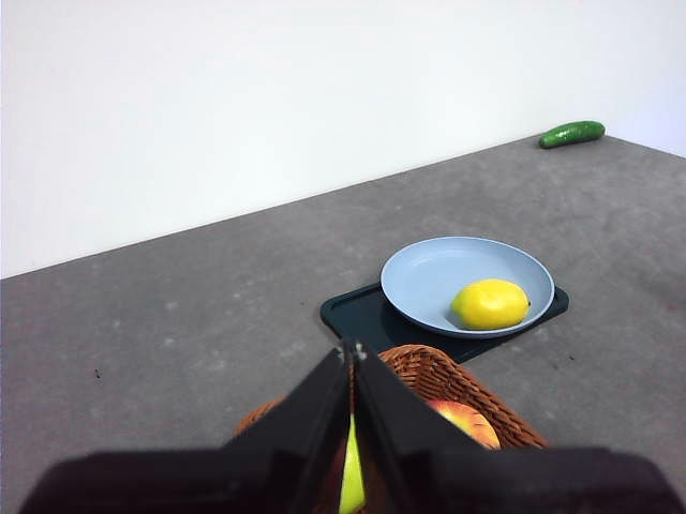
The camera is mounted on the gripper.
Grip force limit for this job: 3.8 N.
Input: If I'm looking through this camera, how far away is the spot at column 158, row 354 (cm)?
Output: 54.4
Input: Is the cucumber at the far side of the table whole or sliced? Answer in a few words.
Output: It is whole
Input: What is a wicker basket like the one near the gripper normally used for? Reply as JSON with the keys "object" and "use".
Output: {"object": "wicker basket", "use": "holding or carrying items such as fruit"}
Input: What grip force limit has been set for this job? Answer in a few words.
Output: 3.8 N
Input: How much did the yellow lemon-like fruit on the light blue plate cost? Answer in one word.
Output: Unknown
